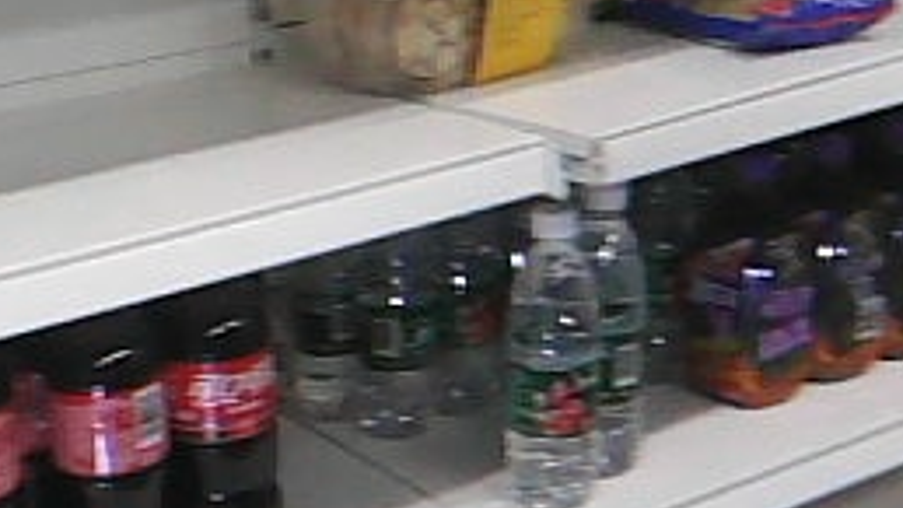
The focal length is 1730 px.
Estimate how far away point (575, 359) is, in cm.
120.9
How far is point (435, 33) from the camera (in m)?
1.168
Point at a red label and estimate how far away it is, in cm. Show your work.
Position in the image: (225, 401)
Opposite edges: (168, 408), (278, 391)
Span in the image = √((278 − 168)² + (408 − 391)²) = 111 px
Physical span ≈ 7.4 cm
Distance = focal length × physical span / span in the image = 1730 × 7.4 / 111 = 115.3 cm
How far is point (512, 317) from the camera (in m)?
1.220
